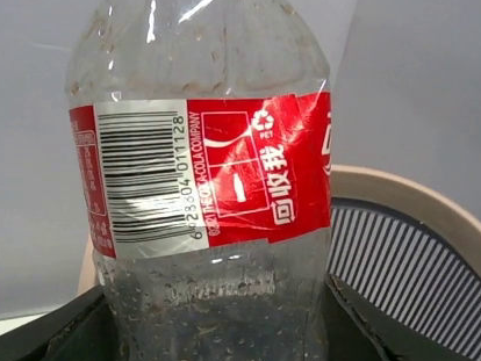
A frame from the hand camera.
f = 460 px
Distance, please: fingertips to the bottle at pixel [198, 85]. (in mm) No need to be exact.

My estimate: 65 mm.

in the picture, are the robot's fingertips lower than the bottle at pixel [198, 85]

Yes.

